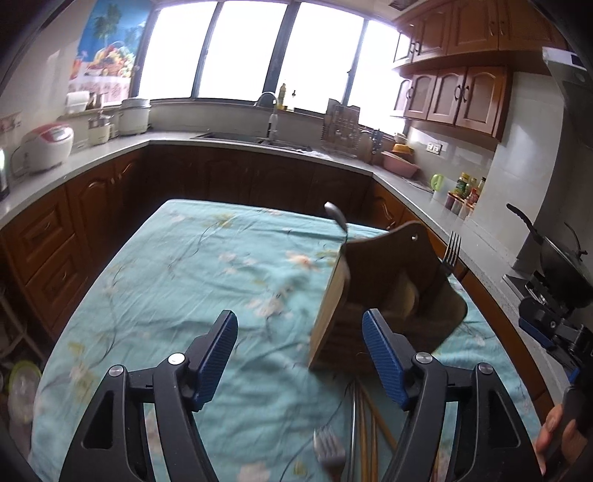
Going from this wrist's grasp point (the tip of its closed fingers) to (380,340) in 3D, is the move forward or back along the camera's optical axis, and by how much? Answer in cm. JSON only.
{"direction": "back", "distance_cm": 4.3}

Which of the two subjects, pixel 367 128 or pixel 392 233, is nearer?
pixel 392 233

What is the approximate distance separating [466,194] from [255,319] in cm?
134.8

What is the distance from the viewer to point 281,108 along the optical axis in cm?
148.9

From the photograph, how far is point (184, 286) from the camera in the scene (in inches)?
11.64

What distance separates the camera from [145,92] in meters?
1.338

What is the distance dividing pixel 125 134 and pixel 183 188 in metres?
0.751

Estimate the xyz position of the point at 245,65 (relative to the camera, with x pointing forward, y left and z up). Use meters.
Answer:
(1.393, 0.459, 1.576)

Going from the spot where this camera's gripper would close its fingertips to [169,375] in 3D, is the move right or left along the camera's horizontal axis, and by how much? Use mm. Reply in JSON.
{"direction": "left", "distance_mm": 44}

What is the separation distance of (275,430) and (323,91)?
82.77 inches

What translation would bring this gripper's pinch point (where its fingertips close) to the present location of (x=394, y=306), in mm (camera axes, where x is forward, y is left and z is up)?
(84, -96, -19)

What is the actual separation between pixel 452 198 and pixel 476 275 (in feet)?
2.283

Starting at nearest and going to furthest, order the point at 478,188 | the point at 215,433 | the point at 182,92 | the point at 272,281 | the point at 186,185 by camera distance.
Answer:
the point at 215,433
the point at 272,281
the point at 478,188
the point at 186,185
the point at 182,92

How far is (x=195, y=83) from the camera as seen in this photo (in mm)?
1395

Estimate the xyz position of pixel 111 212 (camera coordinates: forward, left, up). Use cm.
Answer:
(86.1, 97.1, 21.3)

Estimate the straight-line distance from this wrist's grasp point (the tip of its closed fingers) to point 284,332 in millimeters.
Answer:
158

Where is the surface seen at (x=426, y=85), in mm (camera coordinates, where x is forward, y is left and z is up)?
(1055, -855, 1145)

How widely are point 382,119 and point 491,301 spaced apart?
1.865m

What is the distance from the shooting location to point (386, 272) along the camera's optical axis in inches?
8.83

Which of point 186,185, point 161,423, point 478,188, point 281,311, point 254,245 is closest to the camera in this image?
point 161,423

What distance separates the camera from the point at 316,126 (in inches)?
63.08

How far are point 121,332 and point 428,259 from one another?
0.365m

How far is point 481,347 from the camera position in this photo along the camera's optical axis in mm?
303

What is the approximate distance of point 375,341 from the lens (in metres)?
0.092

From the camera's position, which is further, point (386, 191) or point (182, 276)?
point (386, 191)

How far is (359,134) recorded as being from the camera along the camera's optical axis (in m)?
1.496

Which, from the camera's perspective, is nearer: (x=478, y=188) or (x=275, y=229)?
(x=275, y=229)
